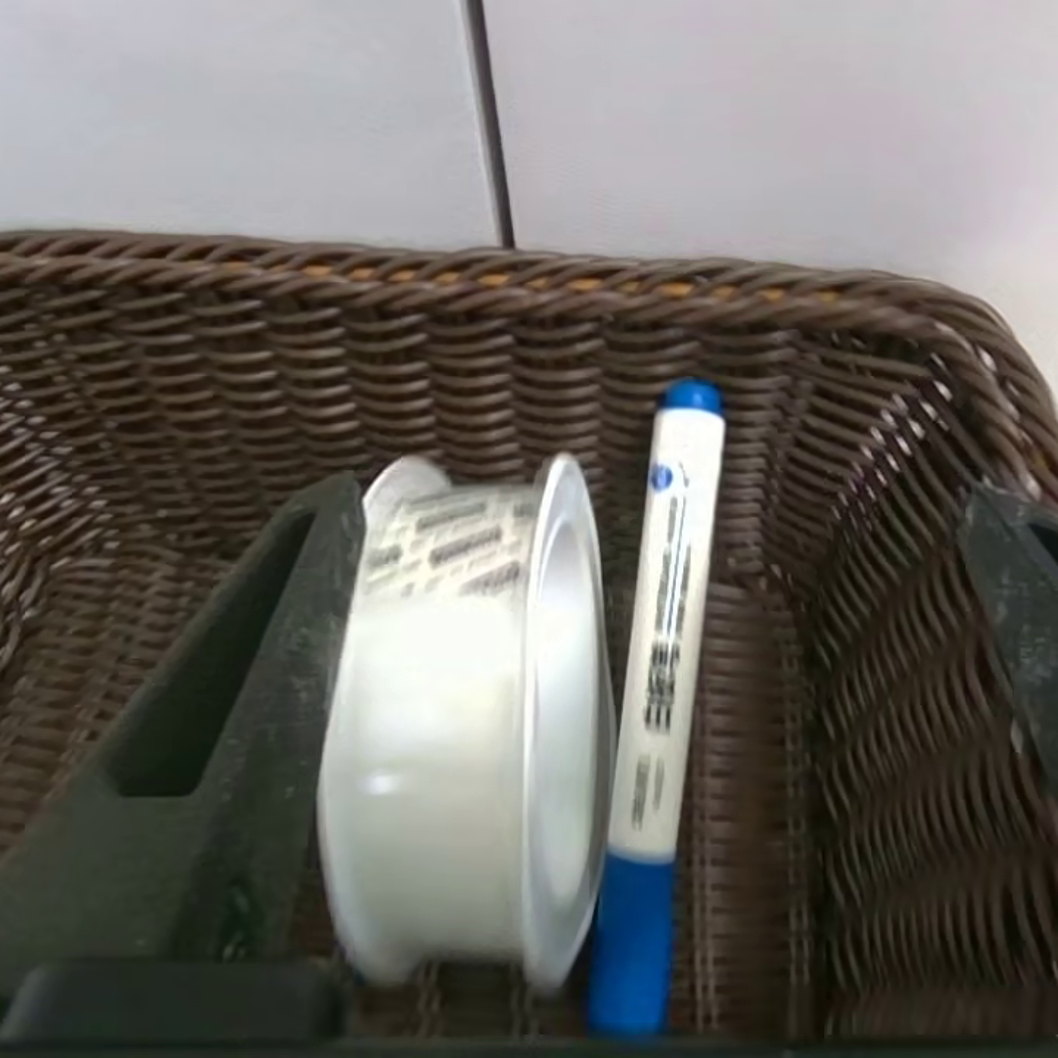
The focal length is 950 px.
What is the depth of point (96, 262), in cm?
22.5
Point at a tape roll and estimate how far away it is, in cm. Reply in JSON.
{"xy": [457, 735], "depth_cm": 15.7}
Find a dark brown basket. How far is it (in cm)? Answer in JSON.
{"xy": [18, 384], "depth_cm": 25.5}
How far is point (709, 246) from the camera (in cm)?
21.6
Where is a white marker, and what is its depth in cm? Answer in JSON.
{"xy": [670, 634], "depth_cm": 21.6}
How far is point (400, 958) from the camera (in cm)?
17.1
